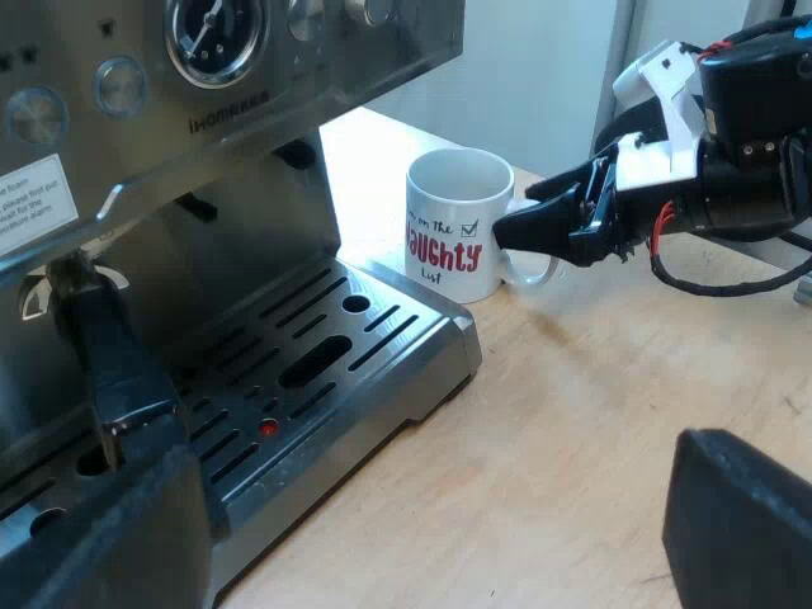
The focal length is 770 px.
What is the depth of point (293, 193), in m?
0.497
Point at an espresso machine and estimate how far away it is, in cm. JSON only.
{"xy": [190, 114], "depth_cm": 27.5}
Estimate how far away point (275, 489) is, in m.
0.404
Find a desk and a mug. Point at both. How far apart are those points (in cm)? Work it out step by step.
Desk: pixel (596, 419), depth ≈ 51.2 cm
Mug: pixel (459, 222), depth ≈ 54.8 cm
Difference in the image plane ≈ 16.2 cm
Depth difference = 54.8 - 51.2 = 3.6 cm
Straight-line distance = √(difference in the image plane² + depth difference²) = √(16.2² + 3.6²) = 16.6 cm
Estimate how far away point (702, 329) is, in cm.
58.3
